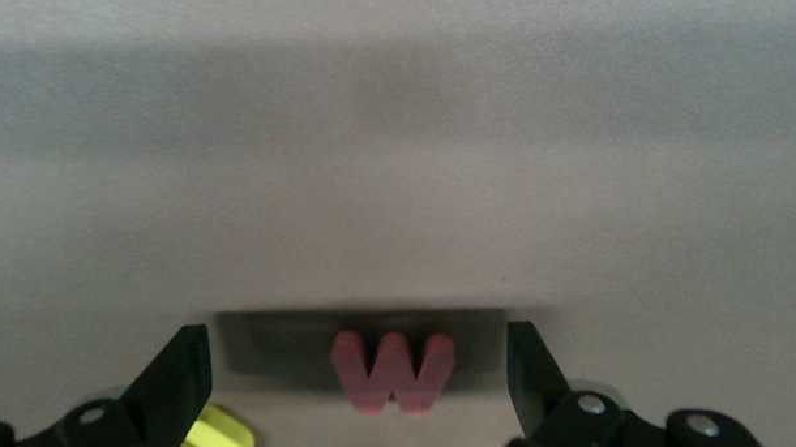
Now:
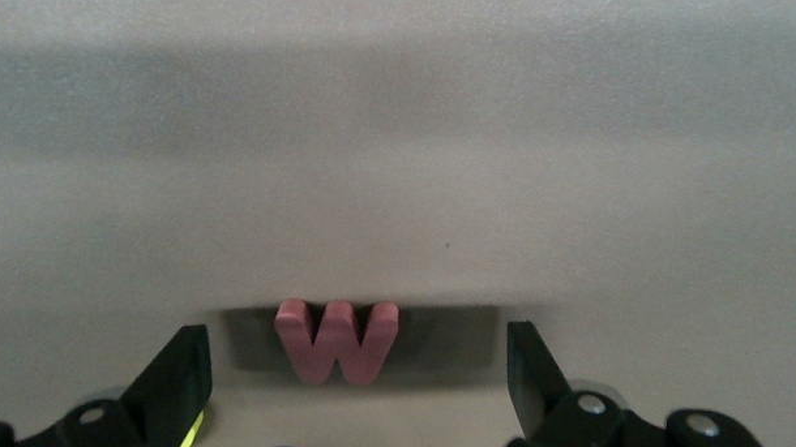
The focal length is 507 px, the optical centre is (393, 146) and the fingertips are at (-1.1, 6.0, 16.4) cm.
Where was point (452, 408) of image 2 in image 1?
[458, 413]
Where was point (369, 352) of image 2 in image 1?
[383, 361]
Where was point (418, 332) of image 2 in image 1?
[423, 337]
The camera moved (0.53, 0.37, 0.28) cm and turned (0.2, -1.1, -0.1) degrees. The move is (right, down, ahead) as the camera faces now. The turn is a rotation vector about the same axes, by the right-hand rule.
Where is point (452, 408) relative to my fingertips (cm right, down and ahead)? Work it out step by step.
Match in image 1: (458, 413)
Lens distortion: small
Corrected for the turn = (458, 413) rotated by (-0.2, 1.1, 0.1) degrees = (468, 416)
Shift in x = 468 - 452 = 16 px
Pixels from centre = 468 - 393 = 75 px
Depth = (focal length * move right - pixels from centre * move ahead) / shift = (507 * 0.53 - 75 * 0.28) / 16 = (268.71 - 21) / 16 = 247.71 / 16 = 15.5 cm
Right of the camera = (x - centre x) * depth / focal length = (452 - 393) * 15.5 / 507 = 1.8 cm
Down from the camera = (y - centre y) * depth / focal length = (408 - 146) * 15.5 / 507 = 8.0 cm
From the fingertips = (right, down, depth) - fingertips = (1.8, 8.0, 15.5) - (-1.1, 6.0, 16.4) = (2.9, 2.0, -0.9) cm
Between the fingers? no
